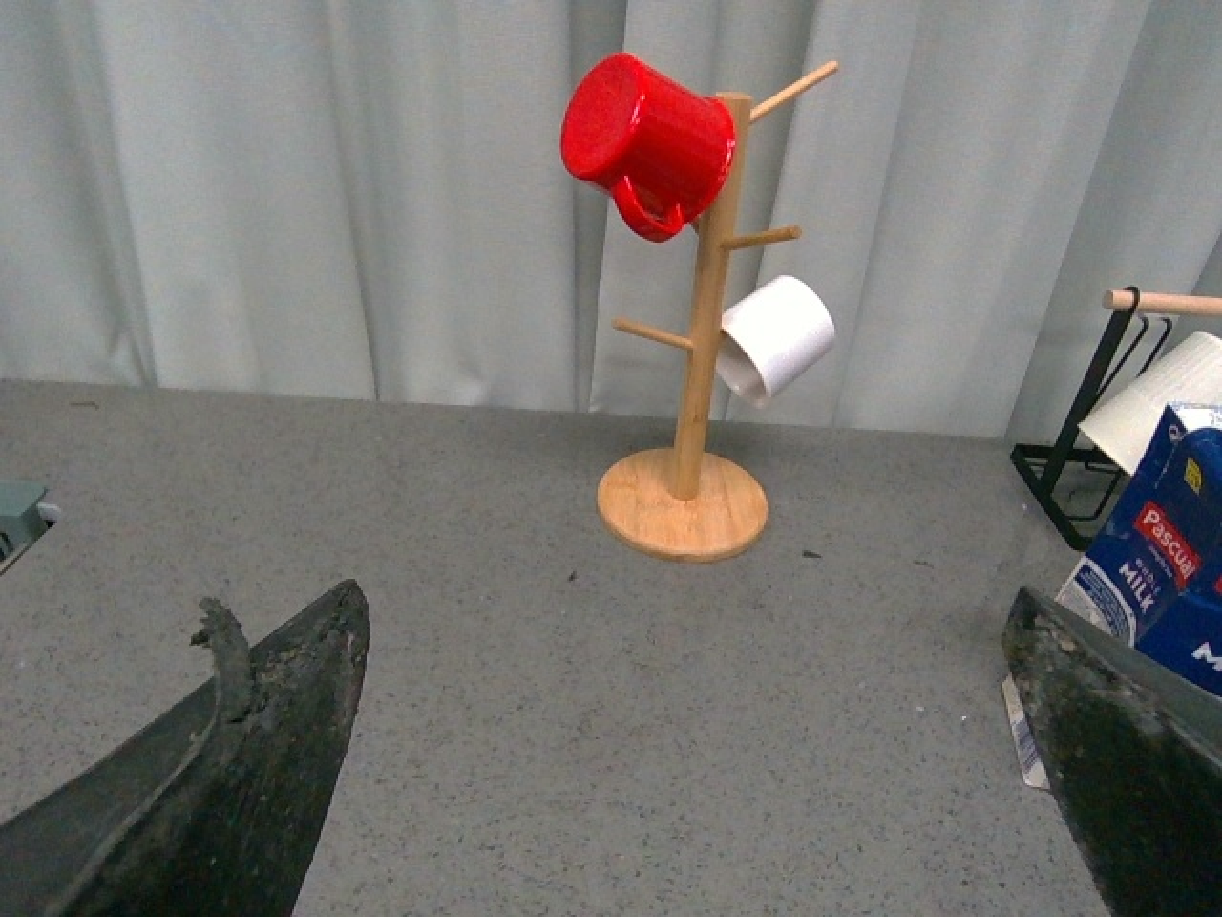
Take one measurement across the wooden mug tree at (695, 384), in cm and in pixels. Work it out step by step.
True size ≈ 29.2 cm
Opposite edges: (668, 558), (741, 94)
Size in the image = √((741 - 668)² + (558 - 94)²) = 470 px
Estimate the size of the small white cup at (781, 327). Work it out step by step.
True size ≈ 9.1 cm
Opposite edges: (722, 379), (817, 296)
Size in the image = √((817 - 722)² + (379 - 296)²) = 126 px
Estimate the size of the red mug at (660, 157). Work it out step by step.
True size ≈ 9.2 cm
Opposite edges: (567, 110), (720, 188)
Size in the image = √((720 - 567)² + (188 - 110)²) = 172 px
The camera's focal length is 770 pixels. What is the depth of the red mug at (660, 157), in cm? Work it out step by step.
Distance = focal length · true size / size in the image = 770 · 9.2 / 172 = 41.2 cm
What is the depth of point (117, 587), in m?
0.481
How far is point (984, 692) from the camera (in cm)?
45.1
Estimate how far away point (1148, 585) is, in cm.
35.5
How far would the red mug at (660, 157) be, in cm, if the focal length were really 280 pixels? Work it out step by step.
Distance = focal length · true size / size in the image = 280 · 9.2 / 172 = 15.0 cm
